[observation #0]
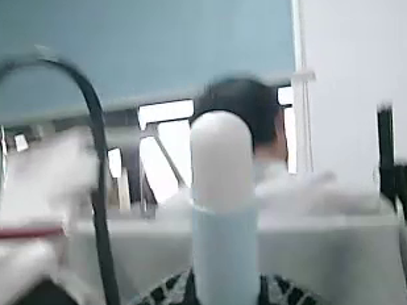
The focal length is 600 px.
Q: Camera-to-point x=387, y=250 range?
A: Looks like 59 cm.
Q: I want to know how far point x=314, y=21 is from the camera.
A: The camera is 200 cm from point x=314, y=21.
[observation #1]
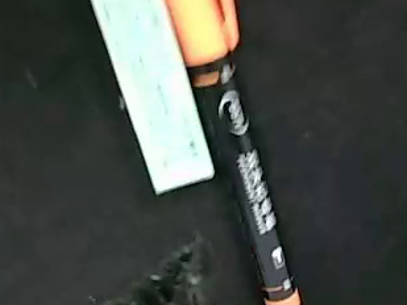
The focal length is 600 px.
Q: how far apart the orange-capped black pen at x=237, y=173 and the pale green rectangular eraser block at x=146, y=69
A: Roughly 4 cm in a straight line.
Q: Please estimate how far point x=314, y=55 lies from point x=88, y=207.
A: Just about 8 cm.
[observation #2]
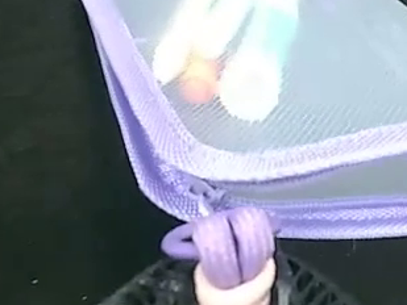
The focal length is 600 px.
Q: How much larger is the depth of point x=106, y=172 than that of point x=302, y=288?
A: Point x=106, y=172 sits 19 cm further back.
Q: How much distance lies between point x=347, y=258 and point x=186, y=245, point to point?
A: 22 cm or so.
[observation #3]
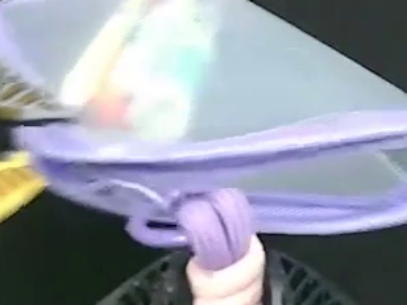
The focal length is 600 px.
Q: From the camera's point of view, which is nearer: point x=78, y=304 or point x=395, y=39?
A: It looks like point x=78, y=304 is nearer.
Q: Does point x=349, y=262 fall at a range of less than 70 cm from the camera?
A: Yep.
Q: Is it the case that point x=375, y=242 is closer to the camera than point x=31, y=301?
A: Nope.
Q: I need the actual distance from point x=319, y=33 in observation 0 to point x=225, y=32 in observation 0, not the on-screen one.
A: 37 cm or so.
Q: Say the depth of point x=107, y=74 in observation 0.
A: Maybe 248 cm.
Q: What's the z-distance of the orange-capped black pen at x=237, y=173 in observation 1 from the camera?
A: About 16 cm.
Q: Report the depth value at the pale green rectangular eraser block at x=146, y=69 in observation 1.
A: About 15 cm.
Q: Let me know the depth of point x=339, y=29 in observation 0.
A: Depth: 195 cm.
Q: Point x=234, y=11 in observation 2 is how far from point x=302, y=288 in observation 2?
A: Estimated: 20 cm.
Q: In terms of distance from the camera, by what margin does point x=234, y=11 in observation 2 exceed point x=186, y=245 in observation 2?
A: Something like 17 cm.
